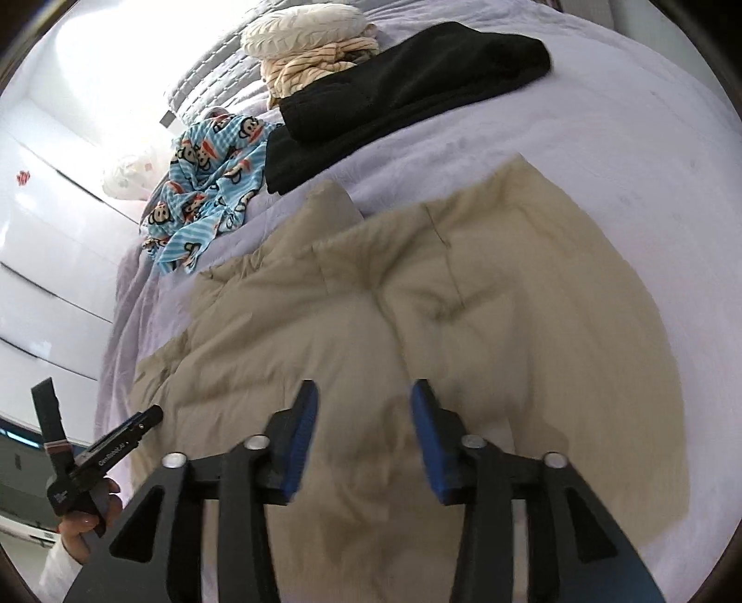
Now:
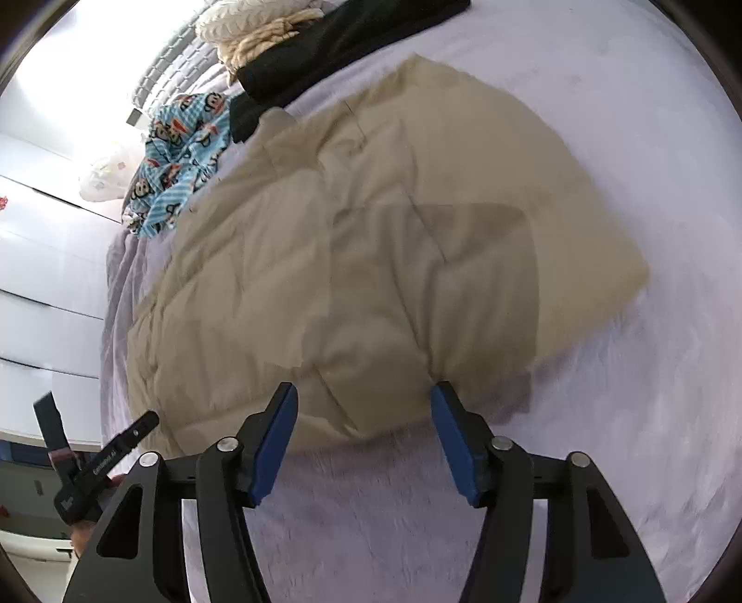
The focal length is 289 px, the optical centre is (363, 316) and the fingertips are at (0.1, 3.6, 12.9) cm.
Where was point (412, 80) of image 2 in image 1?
[519, 202]
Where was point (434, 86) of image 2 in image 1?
[546, 220]
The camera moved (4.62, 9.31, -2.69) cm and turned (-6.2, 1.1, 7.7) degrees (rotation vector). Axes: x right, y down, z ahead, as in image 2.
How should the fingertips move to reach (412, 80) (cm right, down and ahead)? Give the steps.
In image 1: (519, 202)
Lens distortion: too large to triangulate
Depth by eye ~ 18.1 cm
Right of the camera ~ 4.2 cm
Down from the camera ~ -20.1 cm
From the fingertips = (right, down, depth) - fingertips = (4.2, -20.1, 18.1) - (0.1, 3.6, 12.9) = (4.1, -23.7, 5.2) cm
Between the fingers? no
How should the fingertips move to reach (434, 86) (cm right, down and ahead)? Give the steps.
In image 1: (546, 220)
Lens distortion: too large to triangulate
Depth by eye ~ 16.4 cm
Right of the camera ~ 5.5 cm
Down from the camera ~ -17.8 cm
From the fingertips = (right, down, depth) - fingertips = (5.5, -17.8, 16.4) - (0.1, 3.6, 12.9) = (5.4, -21.4, 3.5) cm
Between the fingers? no
